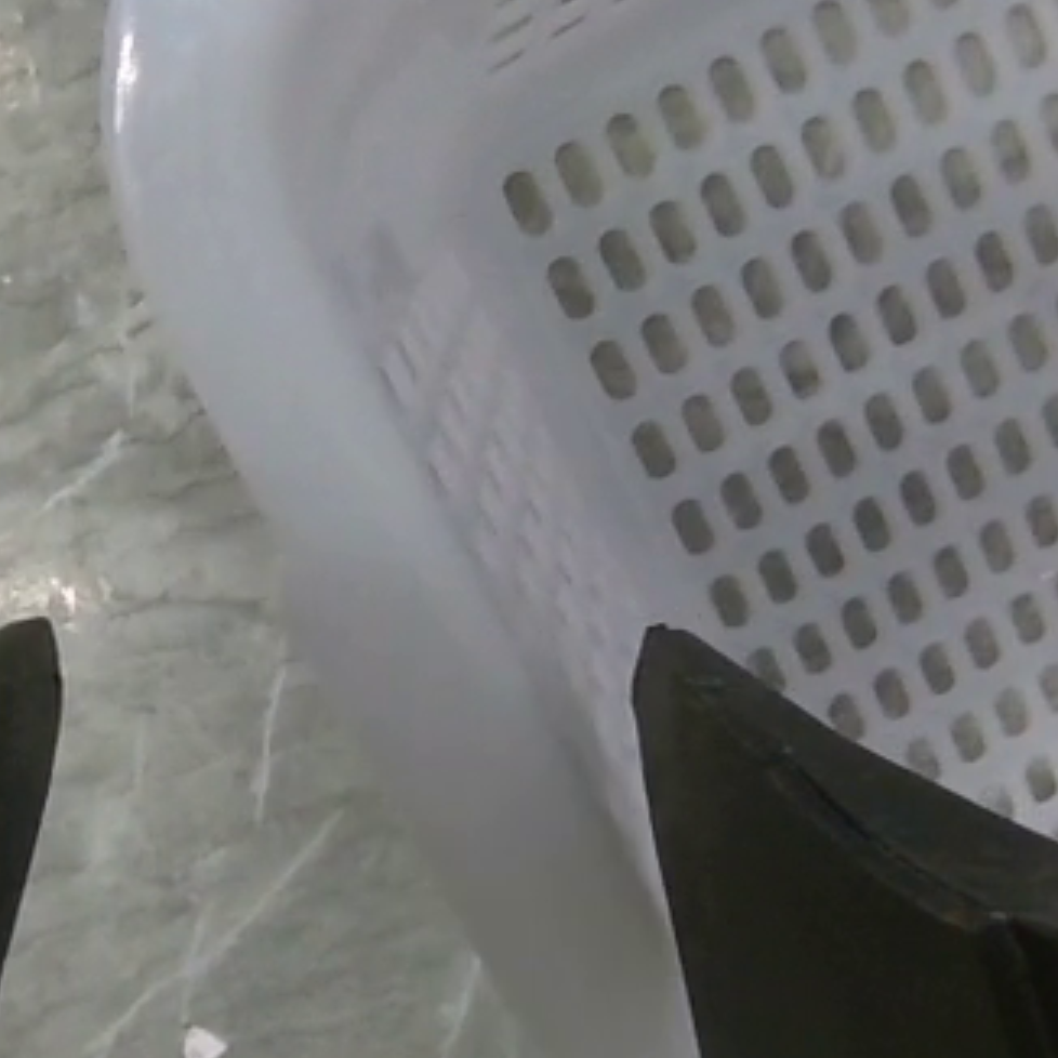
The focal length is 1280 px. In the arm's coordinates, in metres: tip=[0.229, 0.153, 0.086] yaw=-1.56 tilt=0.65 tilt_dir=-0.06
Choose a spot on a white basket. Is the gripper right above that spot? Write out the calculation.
White basket: at (777, 193)
Going straight down, the gripper lands at: (341, 661)
Error right in the image ≈ 0.074 m
Error up in the image ≈ 0.054 m
Image right, in the arm's axes = (cos(yaw), sin(yaw)) = (cos(-1.56), sin(-1.56)) = (0.011, -1.000)
Image up, in the arm's axes = (-sin(yaw), cos(yaw)) = (1.000, 0.011)
Move = error right × image right + error up × image up = 0.074 × (0.011, -1.000) + 0.054 × (1.000, 0.011) = (0.055, -0.073) m
New position = tip + move = (0.229, 0.153) + (0.055, -0.073) = (0.284, 0.080) m
Distance to move = √(0.055² + (-0.073)²) = 0.091 m
Lined up (within 0.02 m)? 0.091 ≥ 0.02, so no
